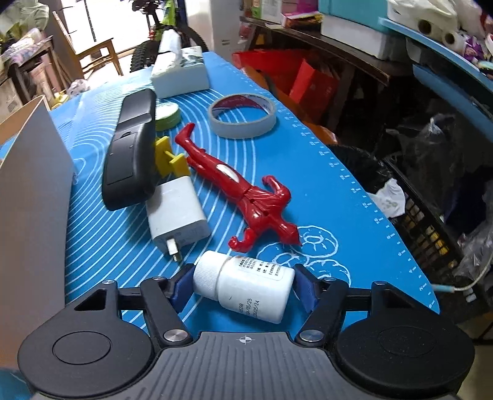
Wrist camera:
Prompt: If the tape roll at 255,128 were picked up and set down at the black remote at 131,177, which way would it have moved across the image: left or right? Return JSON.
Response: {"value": "left"}

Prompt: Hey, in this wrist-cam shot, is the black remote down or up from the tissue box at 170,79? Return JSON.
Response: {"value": "down"}

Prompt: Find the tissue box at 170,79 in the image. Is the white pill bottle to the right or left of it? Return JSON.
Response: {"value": "right"}

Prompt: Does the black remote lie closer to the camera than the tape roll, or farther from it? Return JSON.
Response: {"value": "closer"}

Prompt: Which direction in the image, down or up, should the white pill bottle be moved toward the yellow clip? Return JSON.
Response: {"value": "up"}

